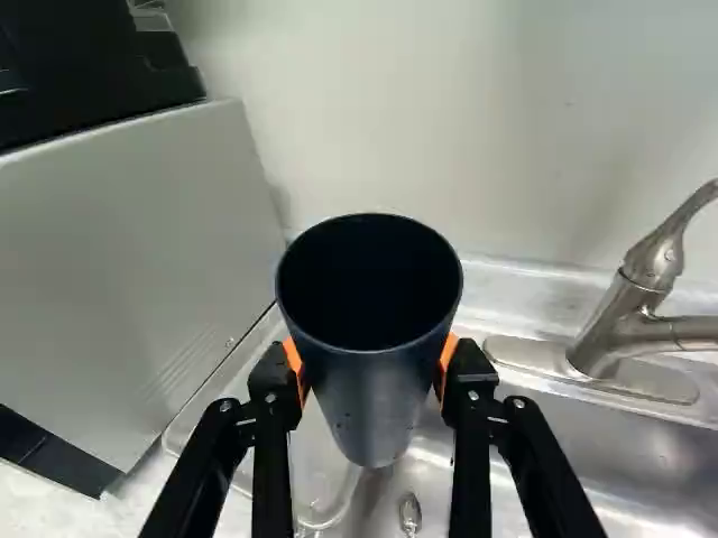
what is distance of point (263, 481) to the camera
(in inches)
Answer: 3.6 in, roughly.
what is distance of the microwave seen at (136, 258) to the camera
(in inches)
Answer: 10.0 in, roughly.
what is distance of point (165, 45) to the camera
(in inches)
Answer: 11.1 in, roughly.
what is distance of point (465, 447) to the camera
(in inches)
Answer: 4.0 in, roughly.
what is distance of point (554, 525) to the camera
(in inches)
Answer: 3.2 in, roughly.
